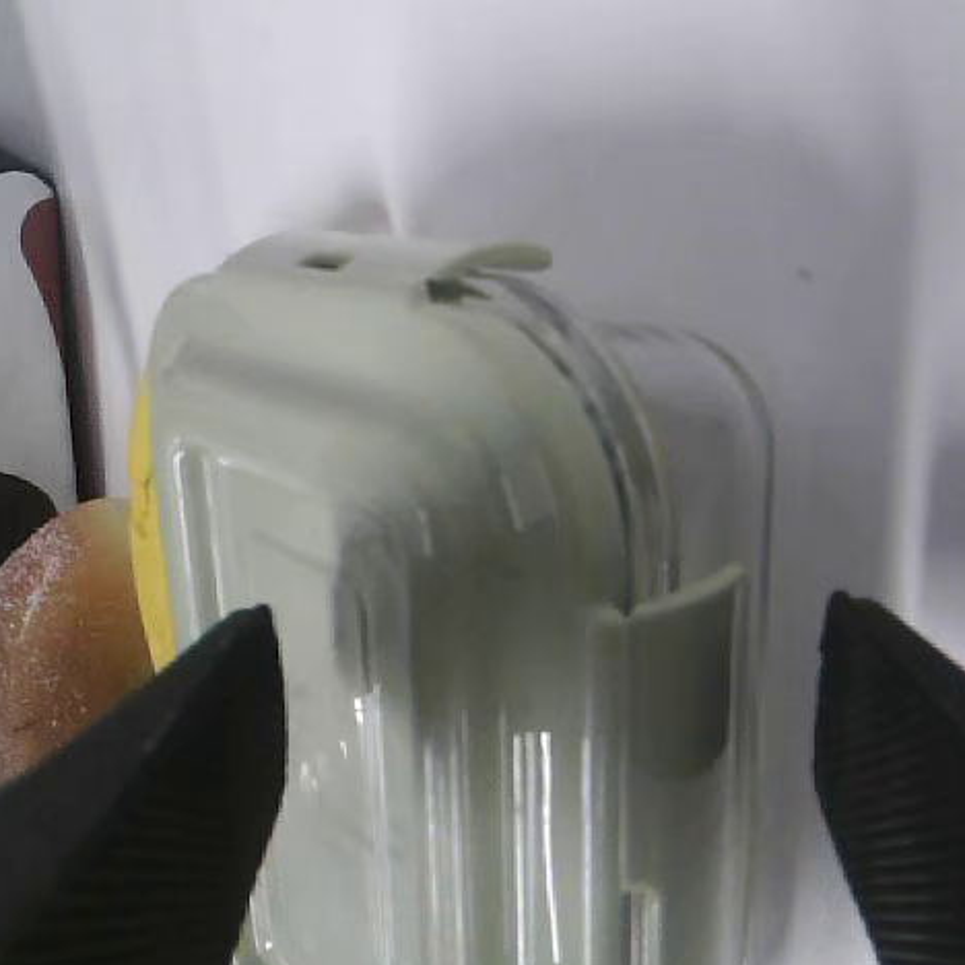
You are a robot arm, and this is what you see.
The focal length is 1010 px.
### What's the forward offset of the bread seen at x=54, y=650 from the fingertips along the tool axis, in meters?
Roughly 0.132 m.

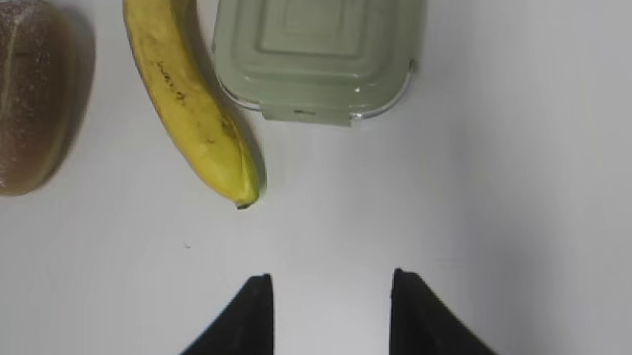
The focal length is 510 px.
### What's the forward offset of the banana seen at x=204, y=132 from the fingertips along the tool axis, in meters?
Roughly 0.164 m.

